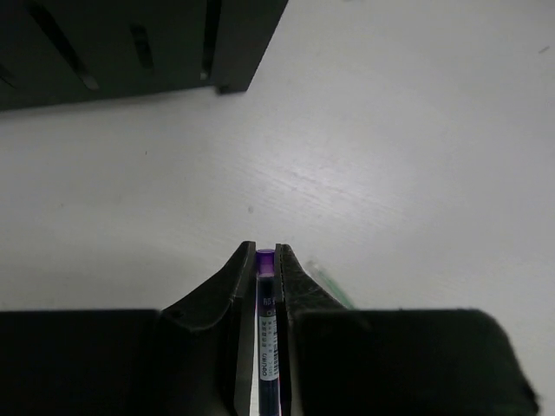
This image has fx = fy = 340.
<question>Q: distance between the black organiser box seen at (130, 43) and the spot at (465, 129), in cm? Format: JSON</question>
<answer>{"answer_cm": 27.8}</answer>
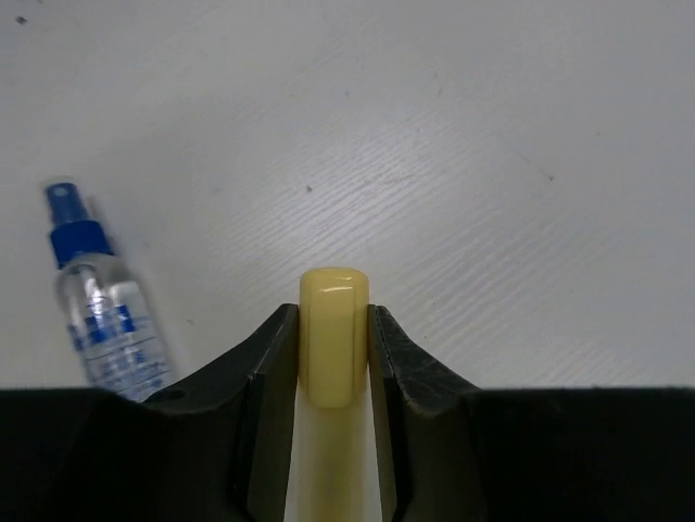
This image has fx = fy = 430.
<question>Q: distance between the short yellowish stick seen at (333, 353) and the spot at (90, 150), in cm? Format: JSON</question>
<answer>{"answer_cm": 17.7}</answer>
